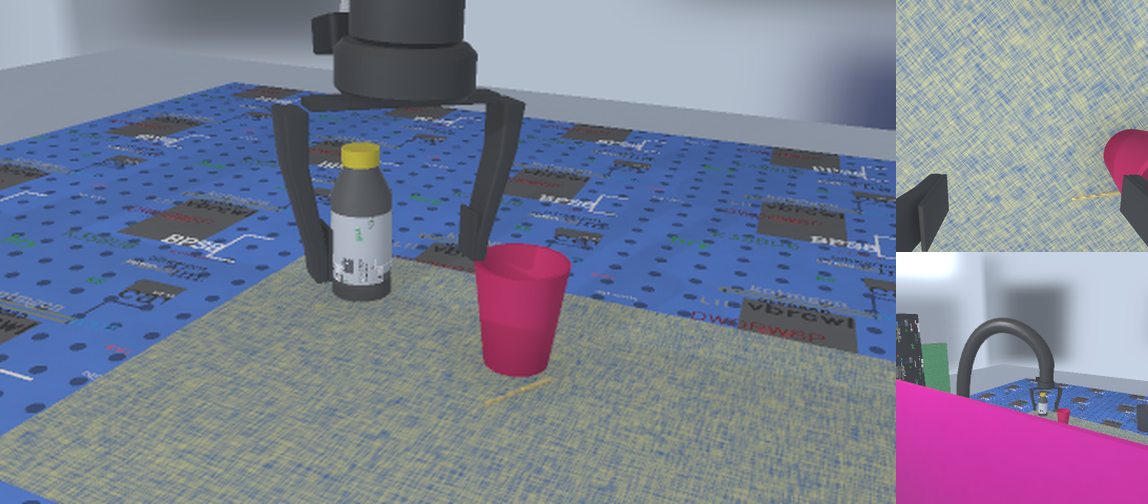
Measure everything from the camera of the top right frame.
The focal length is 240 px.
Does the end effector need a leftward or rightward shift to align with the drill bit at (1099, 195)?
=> right
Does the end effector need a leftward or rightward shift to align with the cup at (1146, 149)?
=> right
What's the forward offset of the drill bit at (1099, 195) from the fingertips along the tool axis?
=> 82 mm
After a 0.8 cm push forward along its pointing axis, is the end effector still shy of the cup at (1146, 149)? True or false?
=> true
